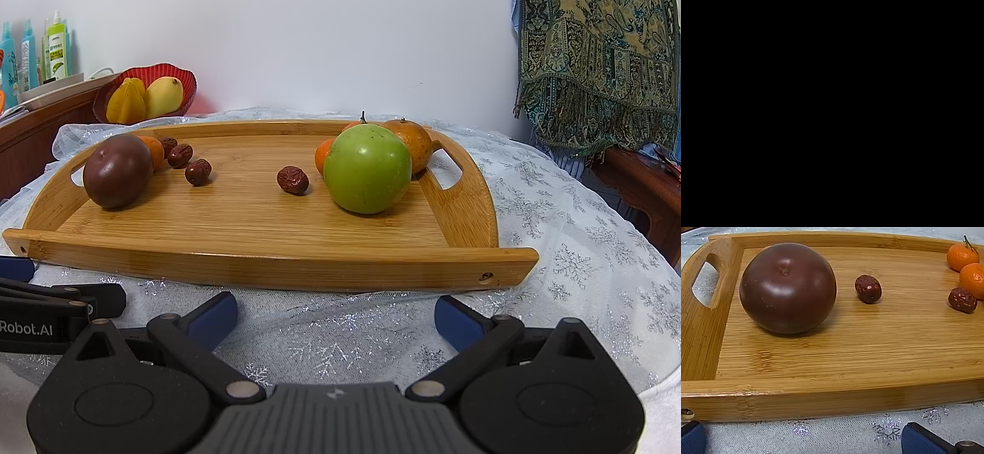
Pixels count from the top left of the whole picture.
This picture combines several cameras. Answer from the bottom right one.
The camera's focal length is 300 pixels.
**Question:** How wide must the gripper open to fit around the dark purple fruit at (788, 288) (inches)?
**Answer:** Roughly 2.5 inches

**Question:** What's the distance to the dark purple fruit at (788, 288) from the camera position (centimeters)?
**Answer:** Roughly 18.0 centimeters

